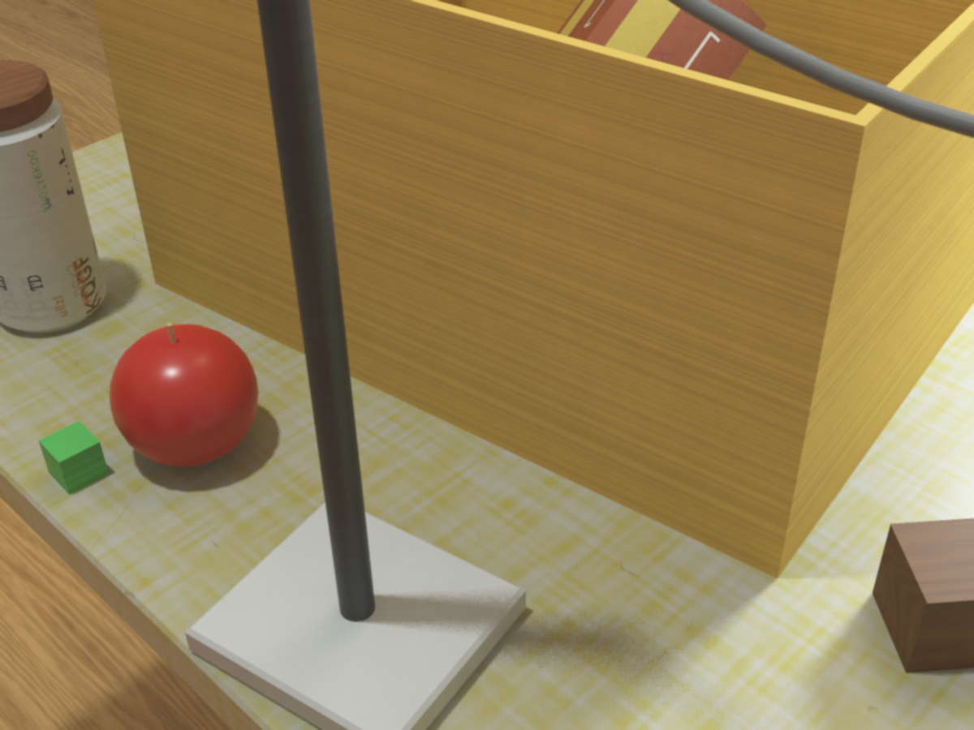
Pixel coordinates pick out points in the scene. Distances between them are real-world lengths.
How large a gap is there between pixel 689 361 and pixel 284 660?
0.203 meters

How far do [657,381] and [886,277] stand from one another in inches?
4.04

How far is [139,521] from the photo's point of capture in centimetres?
57.6

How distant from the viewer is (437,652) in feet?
1.623

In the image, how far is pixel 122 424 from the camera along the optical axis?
575 mm

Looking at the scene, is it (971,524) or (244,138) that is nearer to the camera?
(971,524)

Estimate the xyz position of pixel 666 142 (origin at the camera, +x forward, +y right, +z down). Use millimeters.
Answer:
(456, 66, -82)

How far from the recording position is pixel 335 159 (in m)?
0.574

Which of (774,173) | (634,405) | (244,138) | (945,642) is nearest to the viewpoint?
(774,173)

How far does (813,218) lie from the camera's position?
1.429 feet

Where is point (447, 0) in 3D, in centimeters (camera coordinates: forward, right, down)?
(85.4, -2.7, -25.2)

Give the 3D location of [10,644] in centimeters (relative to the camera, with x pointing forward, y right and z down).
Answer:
(128.1, -49.5, 29.0)

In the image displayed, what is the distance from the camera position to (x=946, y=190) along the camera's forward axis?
0.540 m

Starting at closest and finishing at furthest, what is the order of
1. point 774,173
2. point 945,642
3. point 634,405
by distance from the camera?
1. point 774,173
2. point 945,642
3. point 634,405

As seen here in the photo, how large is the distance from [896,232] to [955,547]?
5.09 inches

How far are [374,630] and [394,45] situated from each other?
24.2 cm

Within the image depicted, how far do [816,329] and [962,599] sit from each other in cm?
12.1

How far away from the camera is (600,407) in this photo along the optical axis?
553 mm

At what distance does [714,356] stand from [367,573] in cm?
16.5

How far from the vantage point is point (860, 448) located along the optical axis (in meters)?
0.589

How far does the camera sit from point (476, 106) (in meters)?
0.504

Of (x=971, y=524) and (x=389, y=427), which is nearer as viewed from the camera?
(x=971, y=524)
